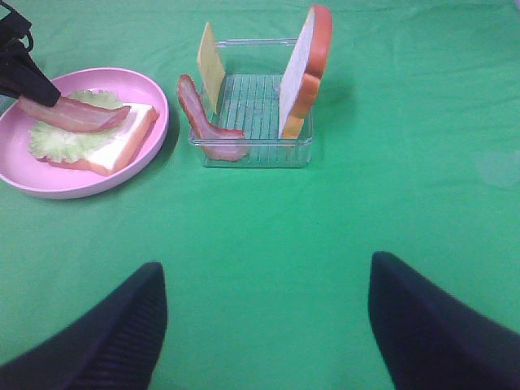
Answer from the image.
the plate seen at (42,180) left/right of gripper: left
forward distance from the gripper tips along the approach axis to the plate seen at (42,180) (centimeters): 34.0
